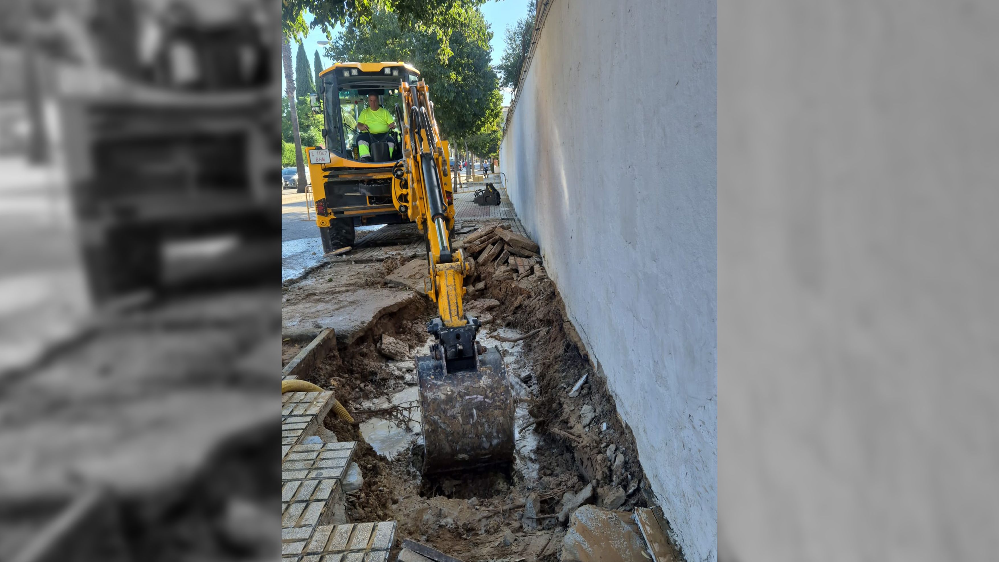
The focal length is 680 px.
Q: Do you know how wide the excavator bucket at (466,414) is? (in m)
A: Approximately 0.627 metres.
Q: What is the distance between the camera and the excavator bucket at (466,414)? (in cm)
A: Estimated at 467.4 centimetres.
